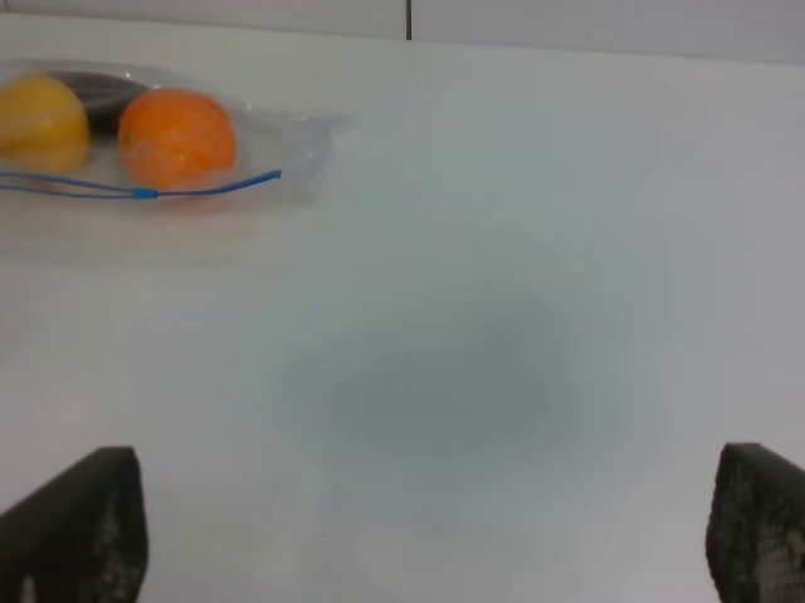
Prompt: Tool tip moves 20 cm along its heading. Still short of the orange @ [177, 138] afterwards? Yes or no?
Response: yes

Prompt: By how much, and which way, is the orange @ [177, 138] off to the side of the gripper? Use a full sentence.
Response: The off-center distance of the orange @ [177, 138] from the gripper centerline is 14.0 cm left.

